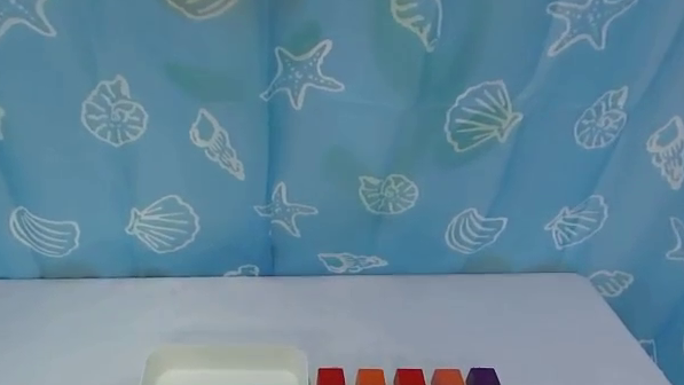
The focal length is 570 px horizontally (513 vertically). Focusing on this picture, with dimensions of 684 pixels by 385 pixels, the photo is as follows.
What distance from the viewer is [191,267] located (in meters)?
0.803

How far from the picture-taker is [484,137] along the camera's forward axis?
74.4cm

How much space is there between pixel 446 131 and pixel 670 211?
369 mm

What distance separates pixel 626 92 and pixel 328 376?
535mm

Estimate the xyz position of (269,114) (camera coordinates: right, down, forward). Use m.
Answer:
(-0.086, -0.100, 0.687)

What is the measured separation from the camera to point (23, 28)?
57.9cm

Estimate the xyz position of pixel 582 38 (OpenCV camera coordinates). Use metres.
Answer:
(0.270, -0.189, 0.694)

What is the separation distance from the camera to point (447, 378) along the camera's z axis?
664 millimetres

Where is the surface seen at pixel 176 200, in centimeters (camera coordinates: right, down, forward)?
(-21.7, 1.1, 73.6)

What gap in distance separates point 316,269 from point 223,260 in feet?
0.455

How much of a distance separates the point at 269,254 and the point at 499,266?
14.10 inches

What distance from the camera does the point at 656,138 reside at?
2.656ft

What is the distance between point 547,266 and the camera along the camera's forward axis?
2.931 ft

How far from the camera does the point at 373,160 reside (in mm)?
738

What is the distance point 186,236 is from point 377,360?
0.317 m

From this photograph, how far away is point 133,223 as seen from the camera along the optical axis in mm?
741

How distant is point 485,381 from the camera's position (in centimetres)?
66.7

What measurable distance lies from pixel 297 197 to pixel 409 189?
14.9 centimetres
